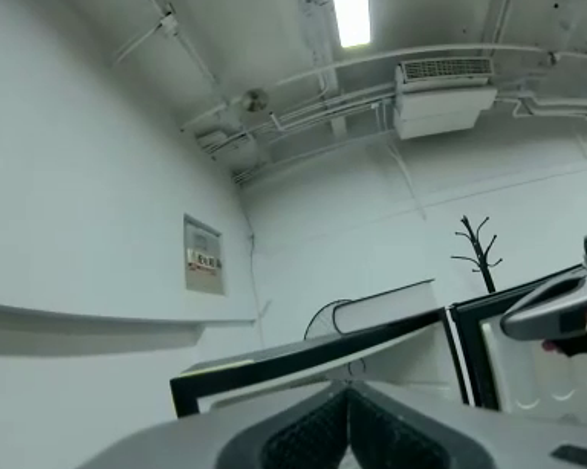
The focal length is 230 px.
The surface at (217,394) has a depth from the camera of 0.19 m.
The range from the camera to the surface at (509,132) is 1.77 m.
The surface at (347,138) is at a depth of 2.37 m.
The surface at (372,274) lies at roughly 1.85 m from the camera.
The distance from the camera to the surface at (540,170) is 1.52 m.
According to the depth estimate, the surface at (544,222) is 1.37 m from the camera.
